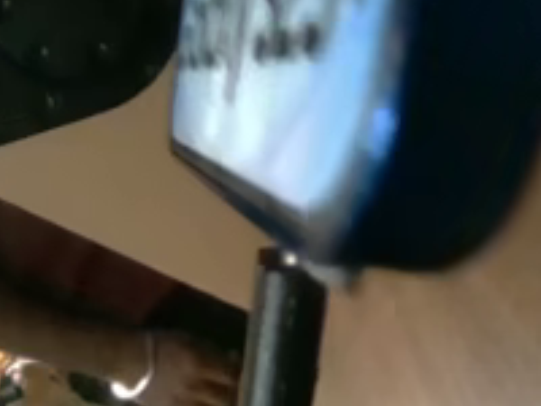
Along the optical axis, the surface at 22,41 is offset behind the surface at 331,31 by 17 cm.
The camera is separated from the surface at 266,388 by 9 cm.
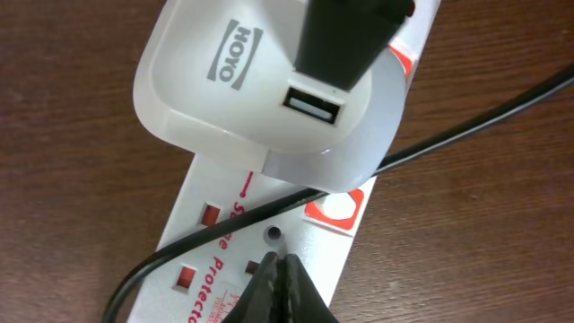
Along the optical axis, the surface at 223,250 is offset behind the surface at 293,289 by 3 cm.
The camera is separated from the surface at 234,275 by 10 cm.
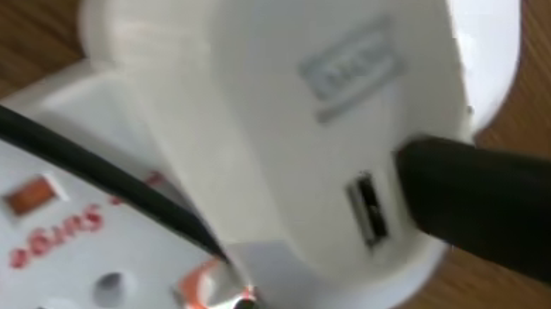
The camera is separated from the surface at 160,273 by 9 cm.
